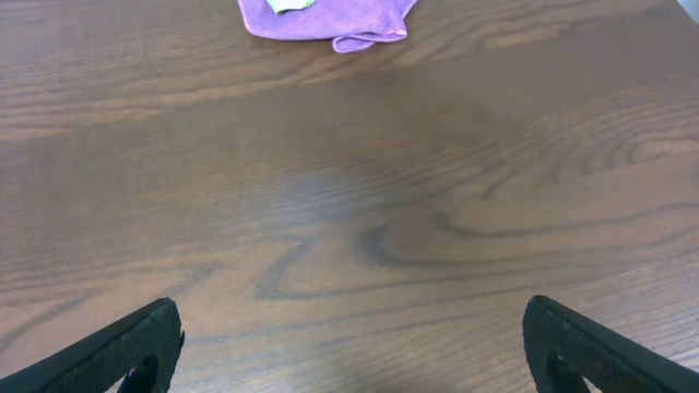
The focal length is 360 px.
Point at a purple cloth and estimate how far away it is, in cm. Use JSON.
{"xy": [360, 22], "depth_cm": 38.3}
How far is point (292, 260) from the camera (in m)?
0.321
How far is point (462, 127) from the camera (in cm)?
37.5
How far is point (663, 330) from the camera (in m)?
0.301
